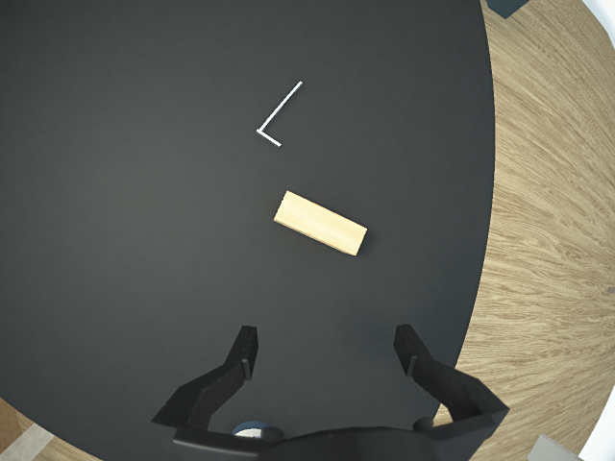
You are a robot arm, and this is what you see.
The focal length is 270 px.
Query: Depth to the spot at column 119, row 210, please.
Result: 232 mm
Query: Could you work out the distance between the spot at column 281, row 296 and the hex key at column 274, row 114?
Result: 177 mm
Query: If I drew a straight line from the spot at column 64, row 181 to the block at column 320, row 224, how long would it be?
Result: 289 mm
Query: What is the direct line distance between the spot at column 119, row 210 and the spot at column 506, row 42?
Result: 1947 mm
